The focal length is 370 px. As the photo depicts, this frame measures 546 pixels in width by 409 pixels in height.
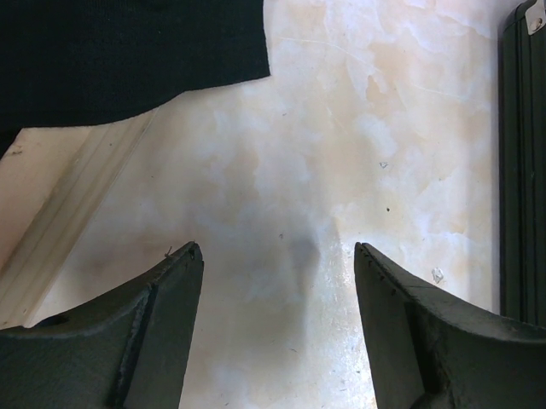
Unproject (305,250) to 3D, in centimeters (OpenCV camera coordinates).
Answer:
(1.5, 2.2, 17.1)

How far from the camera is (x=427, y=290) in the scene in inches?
3.76

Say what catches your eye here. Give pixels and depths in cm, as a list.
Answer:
- case wall (519,169): 18.2 cm

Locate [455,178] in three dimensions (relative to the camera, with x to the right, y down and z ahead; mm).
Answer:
(96, -14, 192)

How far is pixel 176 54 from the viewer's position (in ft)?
0.40

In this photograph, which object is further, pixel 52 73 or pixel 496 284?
pixel 496 284

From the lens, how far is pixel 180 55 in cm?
12.4

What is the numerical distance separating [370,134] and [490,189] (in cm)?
7.4

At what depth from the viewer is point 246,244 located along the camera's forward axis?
16.5cm

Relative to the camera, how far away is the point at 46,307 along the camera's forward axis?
0.479 ft

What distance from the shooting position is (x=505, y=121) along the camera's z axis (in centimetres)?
19.4

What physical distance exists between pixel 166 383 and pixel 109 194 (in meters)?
0.09

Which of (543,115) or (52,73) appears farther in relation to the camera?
(543,115)

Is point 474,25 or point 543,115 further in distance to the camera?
point 474,25

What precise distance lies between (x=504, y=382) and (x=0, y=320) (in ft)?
0.44

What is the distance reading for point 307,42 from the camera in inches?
7.19

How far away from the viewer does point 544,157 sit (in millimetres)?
170

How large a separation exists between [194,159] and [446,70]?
0.14 meters
